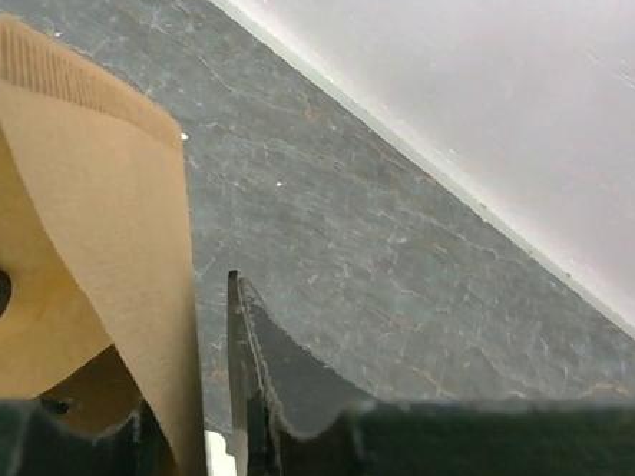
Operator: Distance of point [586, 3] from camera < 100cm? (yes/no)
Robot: Yes
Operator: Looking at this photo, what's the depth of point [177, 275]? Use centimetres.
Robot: 11.8cm.
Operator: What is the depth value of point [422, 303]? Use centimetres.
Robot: The depth is 58.5cm.
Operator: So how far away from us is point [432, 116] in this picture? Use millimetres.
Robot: Around 630mm.
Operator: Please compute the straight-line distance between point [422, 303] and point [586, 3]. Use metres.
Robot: Approximately 0.272m.
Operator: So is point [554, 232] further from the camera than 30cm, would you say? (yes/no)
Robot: Yes
